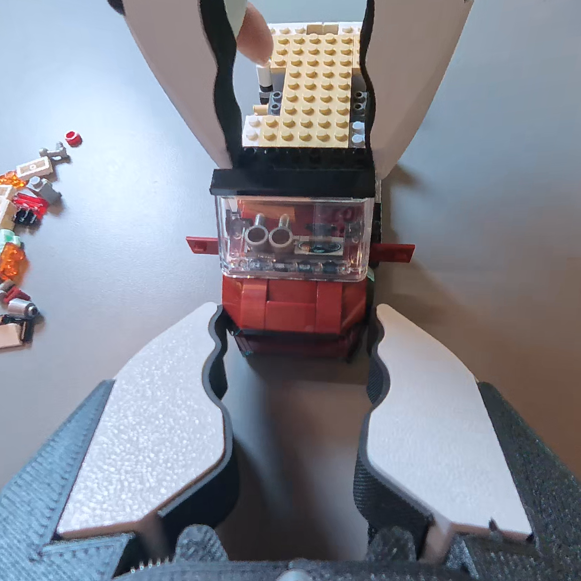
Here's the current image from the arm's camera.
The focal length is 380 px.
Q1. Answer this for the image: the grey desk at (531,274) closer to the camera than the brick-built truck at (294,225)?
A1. no

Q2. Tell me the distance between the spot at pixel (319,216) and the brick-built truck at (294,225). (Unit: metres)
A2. 0.008

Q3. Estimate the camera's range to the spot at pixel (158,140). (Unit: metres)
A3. 0.215

